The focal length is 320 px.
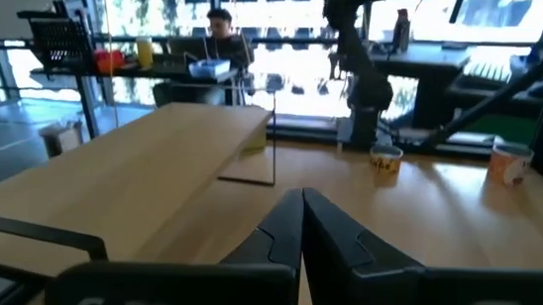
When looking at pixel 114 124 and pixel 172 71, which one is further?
pixel 114 124

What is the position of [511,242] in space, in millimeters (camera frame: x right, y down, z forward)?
(343, 128, 458)

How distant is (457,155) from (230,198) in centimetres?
51.4

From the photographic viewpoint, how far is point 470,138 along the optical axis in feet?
2.56

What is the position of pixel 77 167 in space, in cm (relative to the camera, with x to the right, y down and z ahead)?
(-21.3, 1.7, 34.9)

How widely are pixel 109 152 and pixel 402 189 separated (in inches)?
19.22

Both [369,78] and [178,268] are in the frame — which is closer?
[178,268]

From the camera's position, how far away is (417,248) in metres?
0.45

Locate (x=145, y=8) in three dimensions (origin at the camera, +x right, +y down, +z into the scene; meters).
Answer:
(-1.266, -1.445, 3.160)

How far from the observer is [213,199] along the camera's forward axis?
0.57 m

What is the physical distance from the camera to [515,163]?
59.2 centimetres

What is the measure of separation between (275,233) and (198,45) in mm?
2475

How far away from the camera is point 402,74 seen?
3.557 feet

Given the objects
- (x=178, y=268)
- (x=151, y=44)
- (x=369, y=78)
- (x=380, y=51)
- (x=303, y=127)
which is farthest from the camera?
(x=151, y=44)

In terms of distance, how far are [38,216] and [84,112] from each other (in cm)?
290.5

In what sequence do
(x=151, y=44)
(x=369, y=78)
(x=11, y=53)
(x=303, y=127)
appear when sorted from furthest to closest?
(x=11, y=53) → (x=151, y=44) → (x=303, y=127) → (x=369, y=78)

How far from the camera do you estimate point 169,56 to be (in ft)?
6.74

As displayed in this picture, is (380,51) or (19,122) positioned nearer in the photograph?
(380,51)

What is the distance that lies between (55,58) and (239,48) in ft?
4.20

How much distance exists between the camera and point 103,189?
1.005 ft

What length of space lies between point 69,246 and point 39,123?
4056 mm

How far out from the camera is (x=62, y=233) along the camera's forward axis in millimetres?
193

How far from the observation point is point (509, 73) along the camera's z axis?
112.2 centimetres
